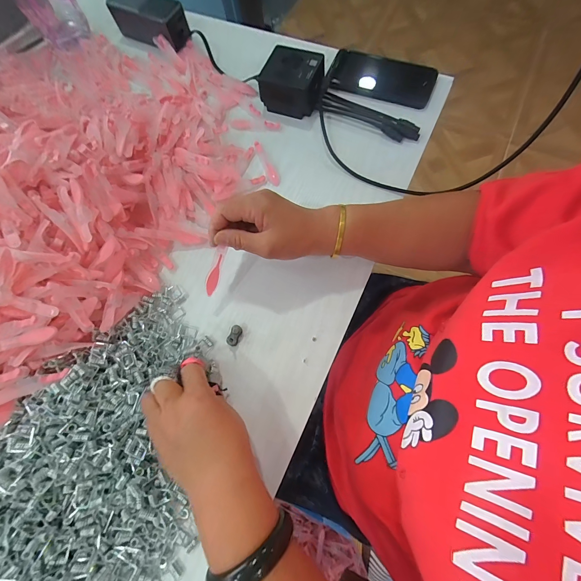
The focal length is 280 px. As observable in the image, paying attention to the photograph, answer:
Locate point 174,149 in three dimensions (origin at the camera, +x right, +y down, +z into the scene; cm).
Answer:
(-16.2, -19.6, 39.6)

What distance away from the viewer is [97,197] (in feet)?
1.107

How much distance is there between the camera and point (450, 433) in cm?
21.0

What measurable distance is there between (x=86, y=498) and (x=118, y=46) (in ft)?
2.277

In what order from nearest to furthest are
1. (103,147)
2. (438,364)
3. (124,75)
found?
(438,364) → (103,147) → (124,75)

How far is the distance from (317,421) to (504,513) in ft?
0.944

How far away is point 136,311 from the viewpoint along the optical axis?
336 millimetres

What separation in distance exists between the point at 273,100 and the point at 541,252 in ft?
1.279

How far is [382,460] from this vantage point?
291 mm

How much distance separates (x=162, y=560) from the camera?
10.47 inches

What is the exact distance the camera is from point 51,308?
274 mm

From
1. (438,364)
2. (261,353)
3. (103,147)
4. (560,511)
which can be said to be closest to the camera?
(560,511)

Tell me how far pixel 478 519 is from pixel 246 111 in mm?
520

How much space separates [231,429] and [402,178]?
1.435 feet

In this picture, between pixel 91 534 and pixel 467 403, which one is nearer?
pixel 467 403

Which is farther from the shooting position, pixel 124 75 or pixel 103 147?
pixel 124 75

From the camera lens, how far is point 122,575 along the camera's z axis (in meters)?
0.260

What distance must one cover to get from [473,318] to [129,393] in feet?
1.072

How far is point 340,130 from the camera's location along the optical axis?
424 millimetres

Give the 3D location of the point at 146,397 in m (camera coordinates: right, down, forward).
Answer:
(-0.132, 0.098, 0.260)

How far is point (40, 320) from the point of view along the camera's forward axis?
271 millimetres

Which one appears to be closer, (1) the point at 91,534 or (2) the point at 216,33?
(1) the point at 91,534

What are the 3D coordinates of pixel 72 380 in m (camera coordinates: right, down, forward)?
(-0.209, 0.086, 0.272)
